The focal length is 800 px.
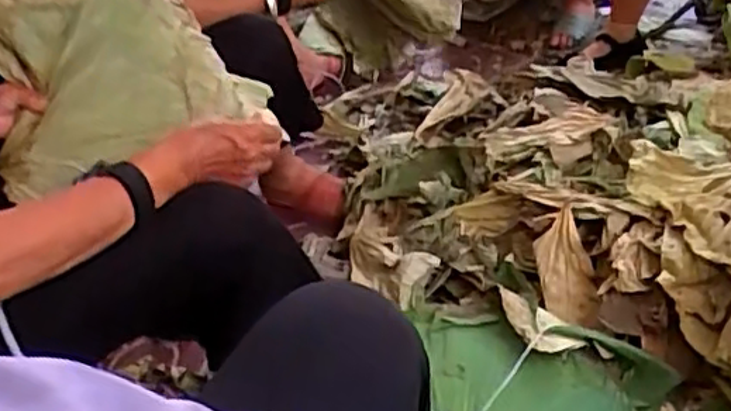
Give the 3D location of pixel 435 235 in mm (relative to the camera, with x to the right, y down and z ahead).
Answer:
(115, 49, 1301)

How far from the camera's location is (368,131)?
1.763 metres

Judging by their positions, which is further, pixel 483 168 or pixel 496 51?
pixel 496 51

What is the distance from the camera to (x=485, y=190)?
1.300 meters

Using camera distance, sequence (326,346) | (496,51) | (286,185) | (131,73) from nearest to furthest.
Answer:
(326,346) → (131,73) → (286,185) → (496,51)

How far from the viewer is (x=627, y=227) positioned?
43.88 inches

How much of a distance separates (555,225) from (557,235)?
15 mm

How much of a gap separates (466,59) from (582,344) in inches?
43.90

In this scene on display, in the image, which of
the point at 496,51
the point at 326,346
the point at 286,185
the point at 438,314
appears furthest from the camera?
the point at 496,51

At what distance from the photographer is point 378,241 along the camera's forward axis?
4.307 feet

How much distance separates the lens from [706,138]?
1257 mm

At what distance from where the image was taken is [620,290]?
3.498 ft

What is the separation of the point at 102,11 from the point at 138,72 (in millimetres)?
95

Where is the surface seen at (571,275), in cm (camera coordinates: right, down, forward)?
(29.7, 10.1, 113.8)

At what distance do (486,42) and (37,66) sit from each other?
1196mm

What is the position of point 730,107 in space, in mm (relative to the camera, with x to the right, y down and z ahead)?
(503, -134, 1054)

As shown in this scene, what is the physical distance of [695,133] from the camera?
1275mm

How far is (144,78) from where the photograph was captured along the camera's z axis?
3.126 feet

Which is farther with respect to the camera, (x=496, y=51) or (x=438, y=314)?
(x=496, y=51)

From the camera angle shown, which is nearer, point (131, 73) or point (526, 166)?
point (131, 73)

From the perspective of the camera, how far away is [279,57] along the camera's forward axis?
52.28 inches

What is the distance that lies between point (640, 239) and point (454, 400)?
0.337 metres

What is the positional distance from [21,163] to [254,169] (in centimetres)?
31.6
